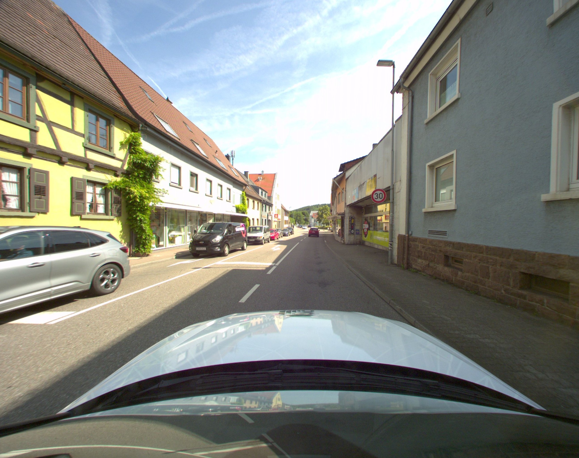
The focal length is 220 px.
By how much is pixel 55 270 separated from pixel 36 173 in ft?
17.9

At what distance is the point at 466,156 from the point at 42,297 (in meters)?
9.23

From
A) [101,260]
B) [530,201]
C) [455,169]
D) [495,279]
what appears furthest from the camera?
[455,169]

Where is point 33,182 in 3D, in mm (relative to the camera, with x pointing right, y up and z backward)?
(-8394, 1449, -6994)

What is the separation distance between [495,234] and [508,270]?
2.31ft

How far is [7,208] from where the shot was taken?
6566 mm

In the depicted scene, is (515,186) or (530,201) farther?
(515,186)

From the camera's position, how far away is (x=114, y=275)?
539cm

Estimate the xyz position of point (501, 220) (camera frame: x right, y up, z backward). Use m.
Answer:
(4.11, 0.14, -4.27)

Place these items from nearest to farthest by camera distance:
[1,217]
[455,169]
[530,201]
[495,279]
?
[530,201], [495,279], [455,169], [1,217]

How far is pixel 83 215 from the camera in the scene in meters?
8.46

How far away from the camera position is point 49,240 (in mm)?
4365

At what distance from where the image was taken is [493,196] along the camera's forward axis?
14.6ft

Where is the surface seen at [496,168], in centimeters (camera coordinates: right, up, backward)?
(411, 118, -439)

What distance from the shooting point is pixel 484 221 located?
4697 mm

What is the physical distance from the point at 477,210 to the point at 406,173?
3.62 metres

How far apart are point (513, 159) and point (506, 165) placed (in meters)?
0.17

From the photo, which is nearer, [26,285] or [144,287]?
[26,285]

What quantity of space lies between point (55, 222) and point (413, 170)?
12.7 m

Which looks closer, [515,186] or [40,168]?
[515,186]

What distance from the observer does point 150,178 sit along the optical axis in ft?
36.7

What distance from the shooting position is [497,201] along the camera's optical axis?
4.35 metres

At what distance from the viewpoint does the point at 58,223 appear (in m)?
7.69
